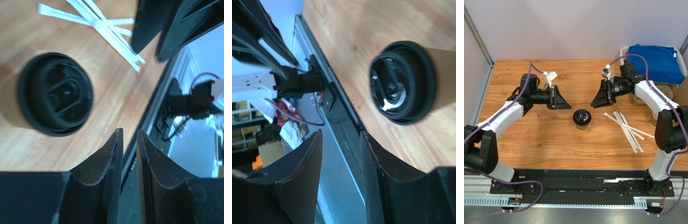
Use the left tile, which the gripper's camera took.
Is the thin slit at (64,109) less than 4.1 centimetres away from the gripper tips or not?
no
